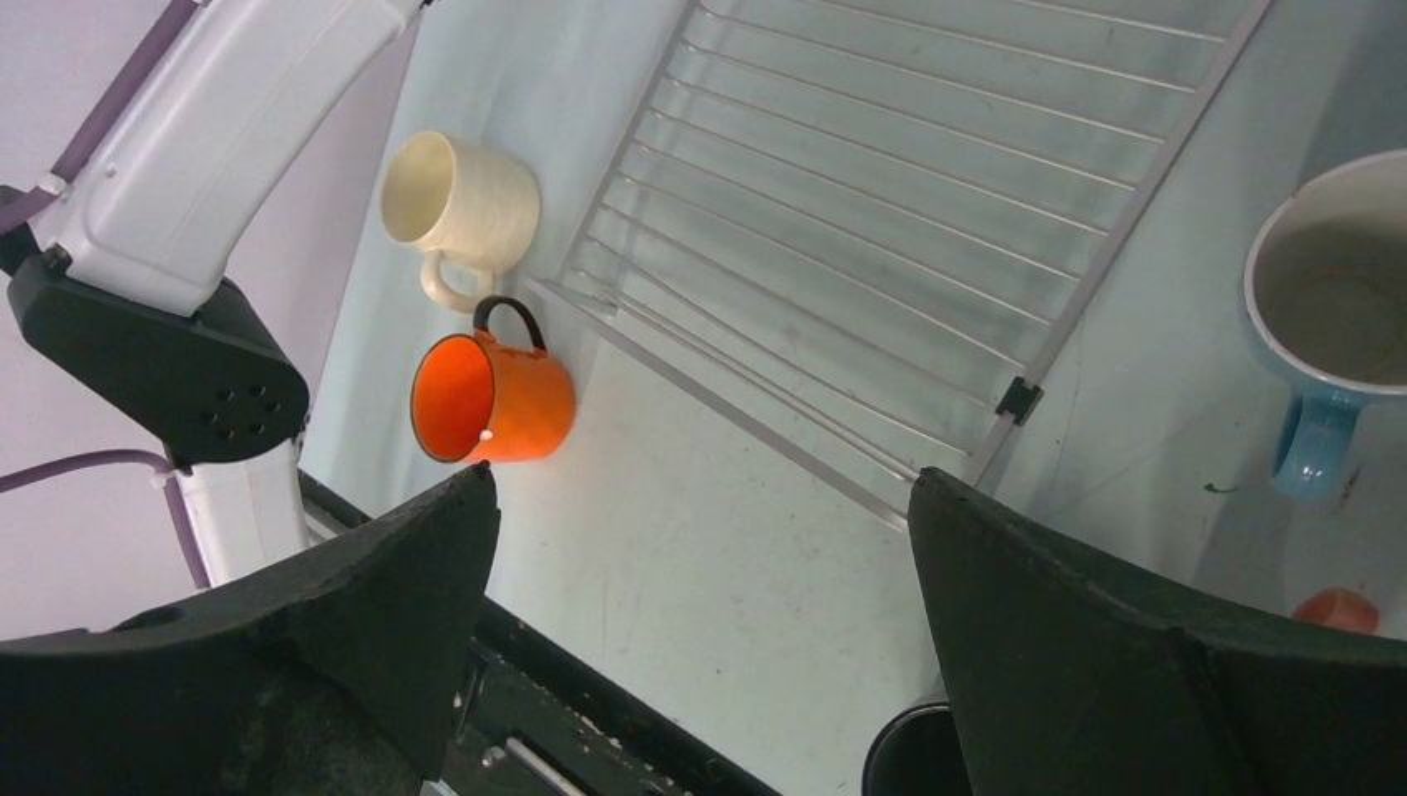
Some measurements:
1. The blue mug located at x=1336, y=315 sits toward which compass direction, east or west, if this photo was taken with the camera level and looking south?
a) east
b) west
b
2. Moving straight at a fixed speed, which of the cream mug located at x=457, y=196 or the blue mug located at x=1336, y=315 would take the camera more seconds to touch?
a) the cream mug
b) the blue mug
a
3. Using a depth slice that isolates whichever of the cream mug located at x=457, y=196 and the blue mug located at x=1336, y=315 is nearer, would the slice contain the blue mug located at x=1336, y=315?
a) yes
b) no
a
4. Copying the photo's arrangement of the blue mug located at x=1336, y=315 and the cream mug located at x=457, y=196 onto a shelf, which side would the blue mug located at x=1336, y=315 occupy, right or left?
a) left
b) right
b
